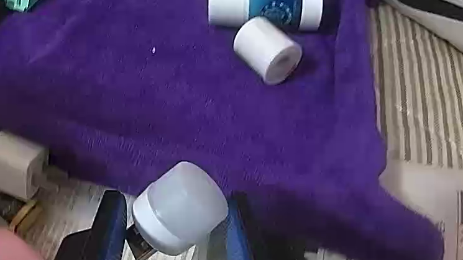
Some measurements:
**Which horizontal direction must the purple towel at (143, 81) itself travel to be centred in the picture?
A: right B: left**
A

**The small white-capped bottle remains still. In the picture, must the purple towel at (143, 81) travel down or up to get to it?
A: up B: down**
B

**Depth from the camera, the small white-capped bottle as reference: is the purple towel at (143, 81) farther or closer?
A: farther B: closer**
A

